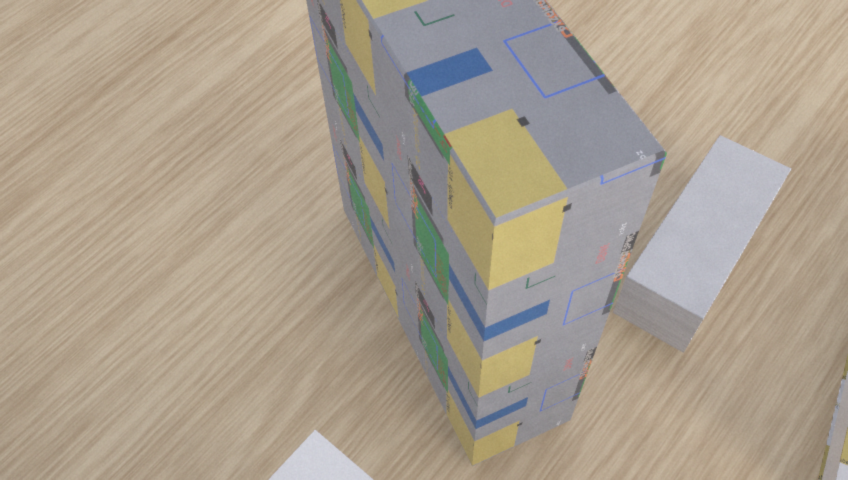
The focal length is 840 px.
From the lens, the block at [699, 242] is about 0.410 meters away.
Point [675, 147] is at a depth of 0.490 meters.
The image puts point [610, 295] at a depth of 0.294 meters.
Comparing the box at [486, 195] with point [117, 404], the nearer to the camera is the box at [486, 195].
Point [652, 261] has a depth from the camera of 0.405 meters.
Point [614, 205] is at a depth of 0.239 meters.
